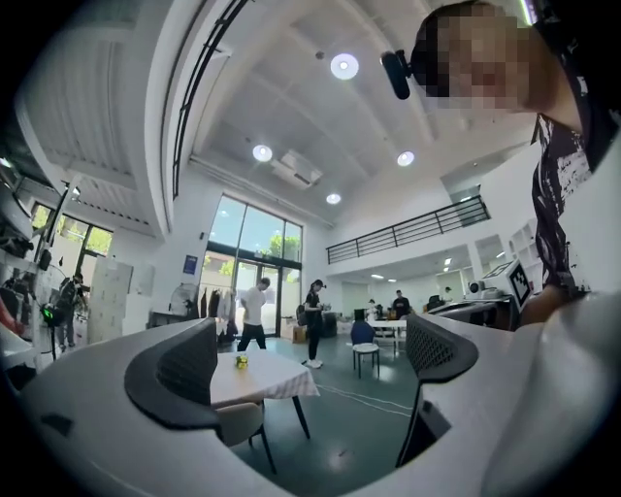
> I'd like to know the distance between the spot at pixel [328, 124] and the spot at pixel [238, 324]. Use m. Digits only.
6.50
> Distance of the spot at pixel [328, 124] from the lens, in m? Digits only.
3.66
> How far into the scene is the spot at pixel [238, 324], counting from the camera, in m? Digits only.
3.71
